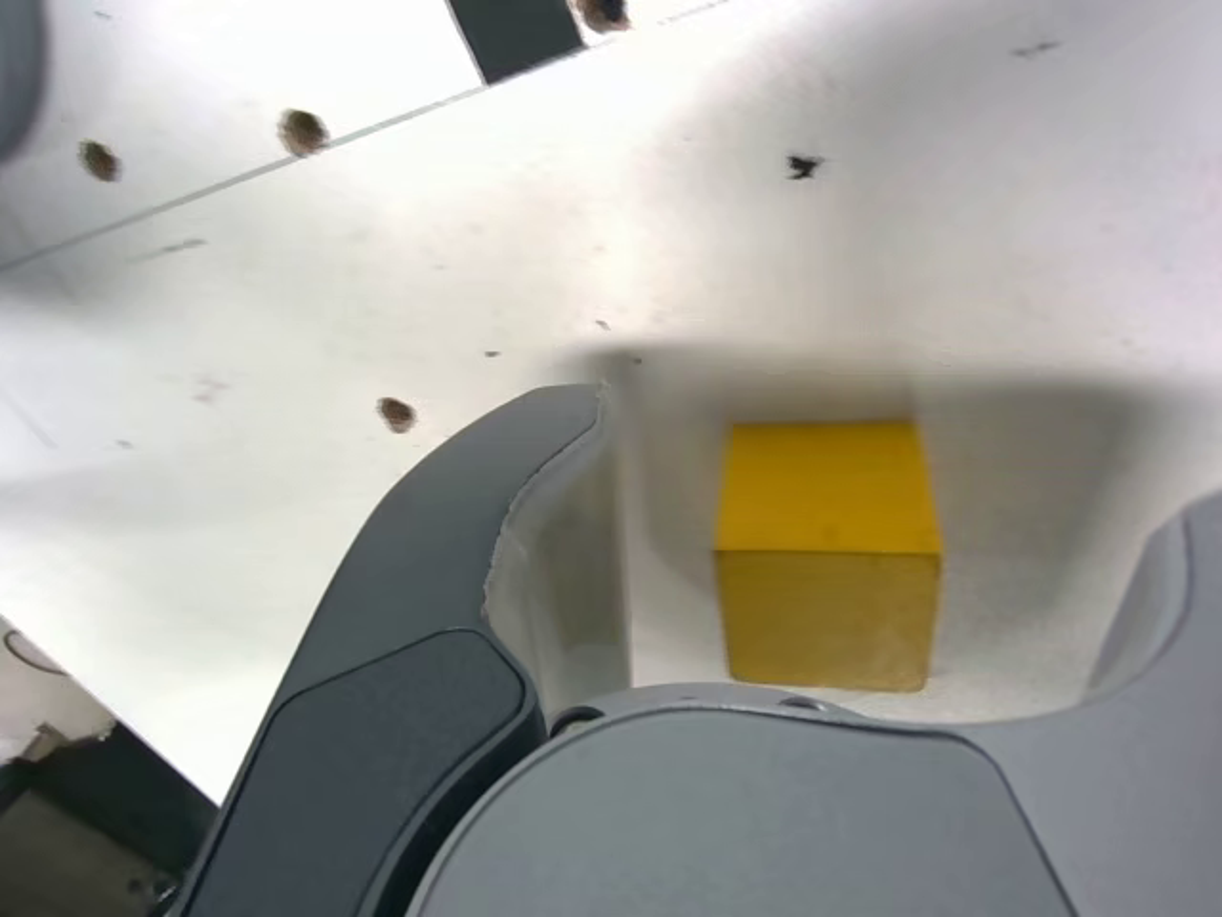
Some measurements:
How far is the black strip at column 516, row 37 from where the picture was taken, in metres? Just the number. 0.127
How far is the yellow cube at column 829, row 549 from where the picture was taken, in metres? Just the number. 0.133
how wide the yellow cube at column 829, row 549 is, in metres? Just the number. 0.039
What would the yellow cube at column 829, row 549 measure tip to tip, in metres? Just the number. 0.054
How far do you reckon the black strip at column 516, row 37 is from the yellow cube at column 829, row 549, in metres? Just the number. 0.105
